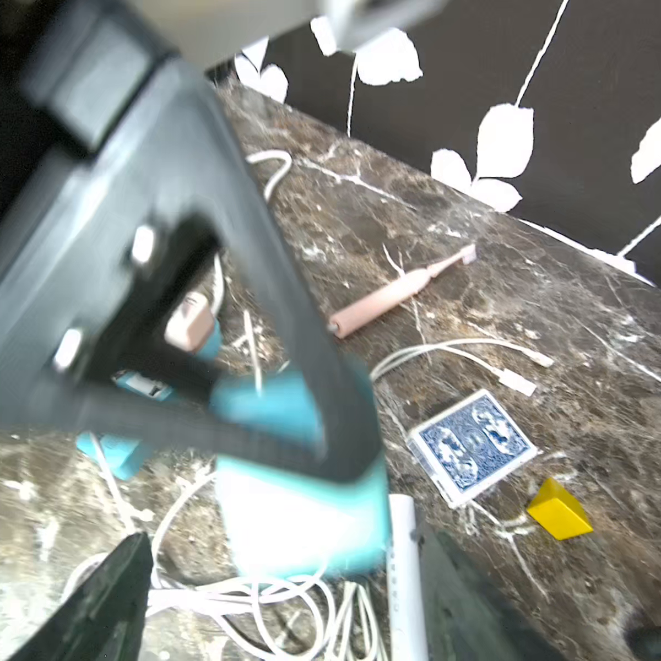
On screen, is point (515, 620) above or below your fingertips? Below.
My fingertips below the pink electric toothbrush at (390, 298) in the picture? Yes.
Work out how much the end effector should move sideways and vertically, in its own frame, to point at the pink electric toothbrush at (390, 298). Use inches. 4.7 inches right / 2.3 inches down.
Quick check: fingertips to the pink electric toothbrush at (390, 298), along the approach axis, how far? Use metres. 0.326 metres forward.
